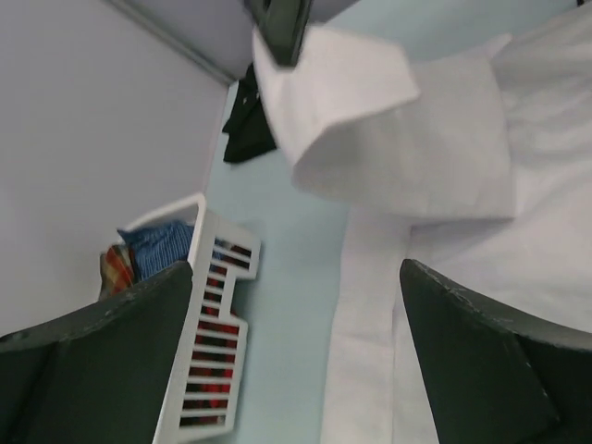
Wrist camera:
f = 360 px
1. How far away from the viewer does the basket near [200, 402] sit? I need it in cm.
48.4
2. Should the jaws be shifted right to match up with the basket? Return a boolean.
False
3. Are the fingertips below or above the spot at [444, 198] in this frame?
Below
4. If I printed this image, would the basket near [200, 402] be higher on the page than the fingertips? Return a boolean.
False
